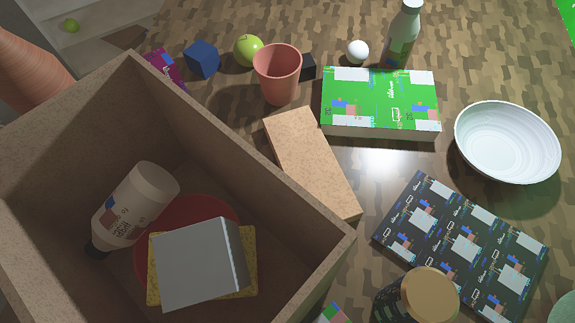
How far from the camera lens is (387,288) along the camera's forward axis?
0.361 metres

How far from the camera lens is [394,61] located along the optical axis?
566 mm

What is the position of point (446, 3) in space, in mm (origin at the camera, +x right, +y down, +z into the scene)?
(349, -346, 708)

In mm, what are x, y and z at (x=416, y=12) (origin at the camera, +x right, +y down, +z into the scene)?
(196, -227, 492)

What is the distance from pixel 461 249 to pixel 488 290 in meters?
0.055

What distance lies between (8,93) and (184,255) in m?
0.290

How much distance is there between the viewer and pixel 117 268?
44.4 cm

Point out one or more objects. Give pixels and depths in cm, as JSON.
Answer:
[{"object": "can", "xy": [418, 298], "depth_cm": 29.4}, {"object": "cube", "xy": [202, 59], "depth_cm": 58.0}, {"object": "book", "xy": [379, 104], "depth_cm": 53.5}, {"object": "block", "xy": [199, 263], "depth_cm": 24.9}]

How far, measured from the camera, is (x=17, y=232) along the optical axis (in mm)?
297

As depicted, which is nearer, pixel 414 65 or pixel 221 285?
pixel 221 285

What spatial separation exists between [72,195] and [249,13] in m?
0.516

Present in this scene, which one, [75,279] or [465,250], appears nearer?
[75,279]

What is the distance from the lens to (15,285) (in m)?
0.229

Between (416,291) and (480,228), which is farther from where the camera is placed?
(480,228)

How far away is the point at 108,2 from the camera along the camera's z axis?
5.376ft

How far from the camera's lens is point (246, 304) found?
16.40 inches

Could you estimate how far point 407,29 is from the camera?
512 mm

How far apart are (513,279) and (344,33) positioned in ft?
1.704
